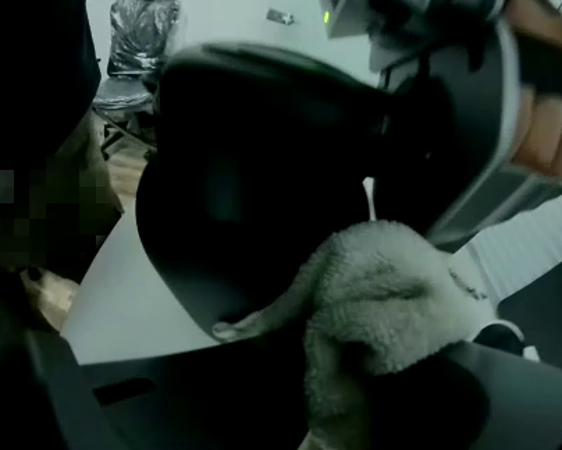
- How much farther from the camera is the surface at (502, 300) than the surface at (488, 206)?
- 15.8 cm behind.
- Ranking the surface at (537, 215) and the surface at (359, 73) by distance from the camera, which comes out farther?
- I think the surface at (359, 73).
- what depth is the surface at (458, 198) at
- Depth: 5.6 cm.
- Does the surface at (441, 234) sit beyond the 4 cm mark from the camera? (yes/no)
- yes
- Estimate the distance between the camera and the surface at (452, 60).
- Somewhere near 4.6 cm.
